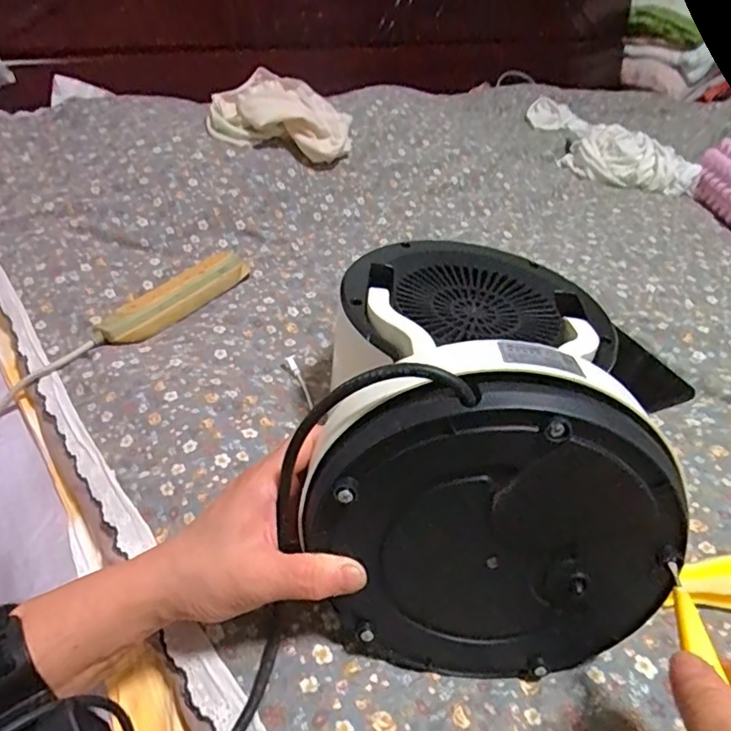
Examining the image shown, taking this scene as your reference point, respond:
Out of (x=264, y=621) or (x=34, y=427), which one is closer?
(x=264, y=621)

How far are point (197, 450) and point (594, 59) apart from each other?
183.5cm

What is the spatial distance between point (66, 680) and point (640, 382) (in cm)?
54.5

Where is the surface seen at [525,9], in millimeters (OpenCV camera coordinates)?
(434, -965, 1513)

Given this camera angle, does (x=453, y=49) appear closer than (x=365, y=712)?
No

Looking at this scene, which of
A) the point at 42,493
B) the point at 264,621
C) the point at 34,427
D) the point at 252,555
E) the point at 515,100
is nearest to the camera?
the point at 252,555

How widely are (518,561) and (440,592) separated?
0.047m

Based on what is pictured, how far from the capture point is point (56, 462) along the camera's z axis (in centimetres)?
49.0

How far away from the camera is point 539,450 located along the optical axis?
0.827 ft

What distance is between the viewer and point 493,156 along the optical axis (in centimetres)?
93.6

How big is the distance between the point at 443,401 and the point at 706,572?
0.242 metres

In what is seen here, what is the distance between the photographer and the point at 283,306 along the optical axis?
624mm

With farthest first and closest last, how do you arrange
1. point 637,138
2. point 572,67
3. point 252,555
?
point 572,67 > point 637,138 > point 252,555

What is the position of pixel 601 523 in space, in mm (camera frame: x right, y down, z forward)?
(116, 77, 273)

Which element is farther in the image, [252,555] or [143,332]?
[143,332]

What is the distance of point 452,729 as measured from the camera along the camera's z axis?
30.0 cm

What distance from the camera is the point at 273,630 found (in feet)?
1.099

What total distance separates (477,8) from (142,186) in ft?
3.696

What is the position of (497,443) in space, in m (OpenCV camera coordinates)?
(0.060, 0.035, 0.253)

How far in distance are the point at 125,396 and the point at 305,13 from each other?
3.021ft

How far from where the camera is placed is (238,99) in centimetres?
77.6

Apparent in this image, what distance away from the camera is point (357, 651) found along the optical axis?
1.106ft

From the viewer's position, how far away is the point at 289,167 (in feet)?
2.637
